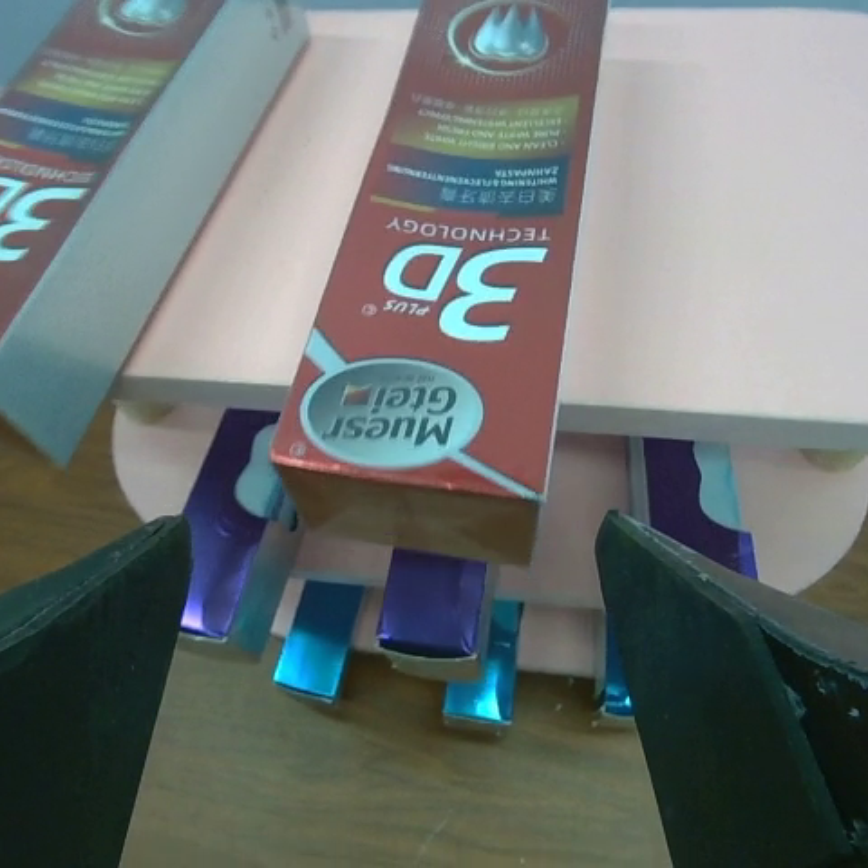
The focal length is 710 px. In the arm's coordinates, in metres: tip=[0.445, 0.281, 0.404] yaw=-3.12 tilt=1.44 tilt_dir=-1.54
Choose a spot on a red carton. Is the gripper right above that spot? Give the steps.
Red carton: pixel (413, 443)
Where the gripper would land: (391, 530)
Error right in the picture ~ 0.005 m
Error up in the picture ~ 0.011 m
Picture right, in the arm's axes = (cos(yaw), sin(yaw)) = (cos(-3.12), sin(-3.12)) = (-1.000, -0.022)
Picture up, in the arm's axes = (-sin(yaw), cos(yaw)) = (0.022, -1.000)
Move = error right * picture right + error up * picture up = 0.005 * (-1.000, -0.022) + 0.011 * (0.022, -1.000) = (-0.005, -0.011) m
New position = tip + move = (0.445, 0.281) + (-0.005, -0.011) = (0.440, 0.270) m
Length of the move = sqrt((-0.005)**2 + (-0.011)**2) = 0.012 m
Lined up (within 0.02 m)? 0.012 < 0.02, so yes
